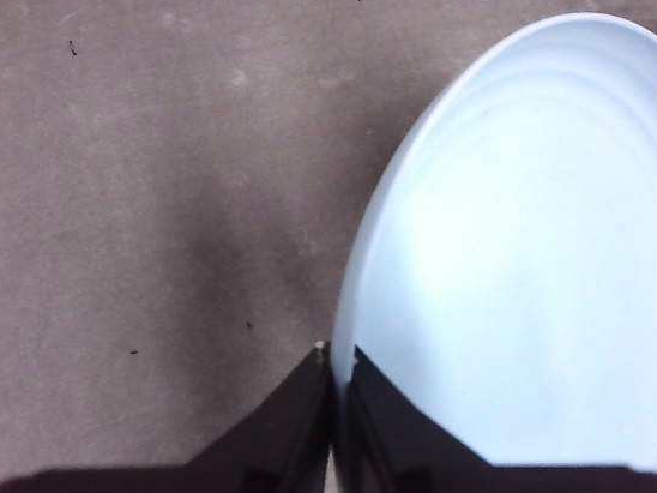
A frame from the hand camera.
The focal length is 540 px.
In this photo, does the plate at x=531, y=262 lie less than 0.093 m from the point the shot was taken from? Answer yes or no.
no
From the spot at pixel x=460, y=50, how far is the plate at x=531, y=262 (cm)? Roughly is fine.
34
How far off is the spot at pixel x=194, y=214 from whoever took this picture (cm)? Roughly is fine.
39
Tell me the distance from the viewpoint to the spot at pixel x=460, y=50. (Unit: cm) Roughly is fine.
46
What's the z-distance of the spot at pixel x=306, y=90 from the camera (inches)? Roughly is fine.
17
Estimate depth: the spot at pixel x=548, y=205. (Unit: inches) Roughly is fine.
7
